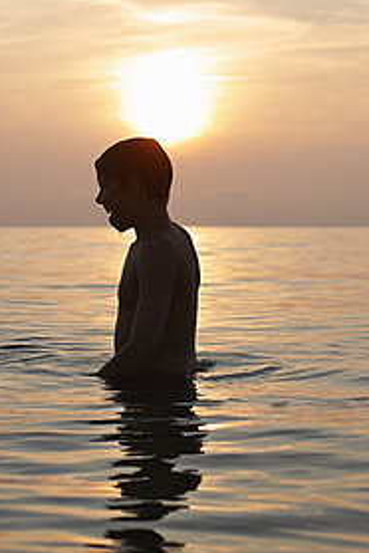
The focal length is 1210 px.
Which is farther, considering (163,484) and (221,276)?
(221,276)

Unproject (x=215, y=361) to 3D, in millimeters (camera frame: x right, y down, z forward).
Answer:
(275, 771, 11052)

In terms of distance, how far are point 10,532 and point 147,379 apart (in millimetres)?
3516

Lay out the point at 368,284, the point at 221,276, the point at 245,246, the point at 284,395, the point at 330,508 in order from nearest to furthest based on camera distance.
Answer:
the point at 330,508 < the point at 284,395 < the point at 368,284 < the point at 221,276 < the point at 245,246

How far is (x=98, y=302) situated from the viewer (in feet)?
65.8

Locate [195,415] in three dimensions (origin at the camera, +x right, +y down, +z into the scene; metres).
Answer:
(0.07, 0.93, 8.18)

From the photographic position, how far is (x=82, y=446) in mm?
7070

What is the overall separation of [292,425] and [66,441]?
159 centimetres

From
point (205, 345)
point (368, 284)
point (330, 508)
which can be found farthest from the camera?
point (368, 284)

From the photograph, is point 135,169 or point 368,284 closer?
point 135,169

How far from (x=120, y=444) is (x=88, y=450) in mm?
265

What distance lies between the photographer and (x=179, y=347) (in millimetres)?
8856

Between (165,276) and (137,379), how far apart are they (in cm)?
79

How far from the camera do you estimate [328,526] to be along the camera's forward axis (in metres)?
5.42

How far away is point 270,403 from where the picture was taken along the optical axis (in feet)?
29.2

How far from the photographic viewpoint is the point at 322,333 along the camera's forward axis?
14692mm

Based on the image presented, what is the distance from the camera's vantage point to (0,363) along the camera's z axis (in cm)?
1095

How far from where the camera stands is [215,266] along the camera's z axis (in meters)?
37.7

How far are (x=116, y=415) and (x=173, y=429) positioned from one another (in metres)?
0.60

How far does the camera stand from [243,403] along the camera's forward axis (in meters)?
8.83

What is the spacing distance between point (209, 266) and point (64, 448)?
102 feet

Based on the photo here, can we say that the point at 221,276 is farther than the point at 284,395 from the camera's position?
Yes

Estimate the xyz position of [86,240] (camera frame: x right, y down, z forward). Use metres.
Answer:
(-6.20, -2.24, 75.97)
